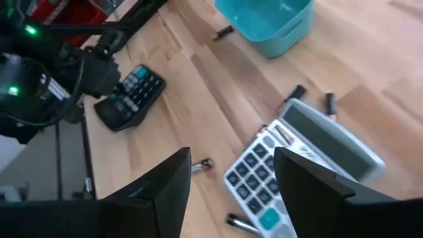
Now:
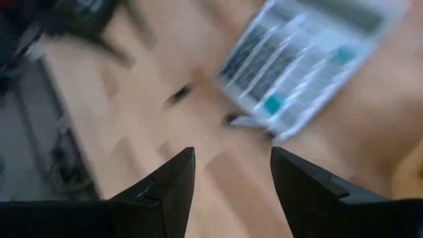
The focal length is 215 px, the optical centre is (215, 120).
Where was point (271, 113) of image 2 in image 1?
[266, 228]
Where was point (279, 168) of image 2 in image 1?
on the gripper
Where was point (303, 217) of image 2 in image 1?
on the gripper
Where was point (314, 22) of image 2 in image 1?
[311, 151]
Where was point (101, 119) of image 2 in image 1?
hidden
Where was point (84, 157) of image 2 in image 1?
hidden
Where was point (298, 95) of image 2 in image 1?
hidden
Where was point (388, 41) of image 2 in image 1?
[381, 177]
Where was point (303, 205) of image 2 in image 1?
on the gripper
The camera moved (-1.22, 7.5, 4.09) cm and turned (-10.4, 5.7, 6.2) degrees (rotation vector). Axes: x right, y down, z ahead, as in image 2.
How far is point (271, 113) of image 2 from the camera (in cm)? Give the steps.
In image 1: (266, 228)
Lens distortion: small
With the camera's turn undone = (266, 228) rotated by (10.4, -5.7, -6.2) degrees = (250, 177)
Shift in y = 177 - 113 = 64 px
Pixels from centre = 177 - 120 = 57 px
Depth = (focal length * move down - pixels from centre * move ahead) / shift = (215 * 7.5 - 57 * 4.09) / 64 = (1612.5 - 233.13) / 64 = 1379.37 / 64 = 21.6 cm
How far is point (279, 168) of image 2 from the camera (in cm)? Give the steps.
In image 1: it moves with the camera, so can't triangulate
Depth: about 9.4 cm
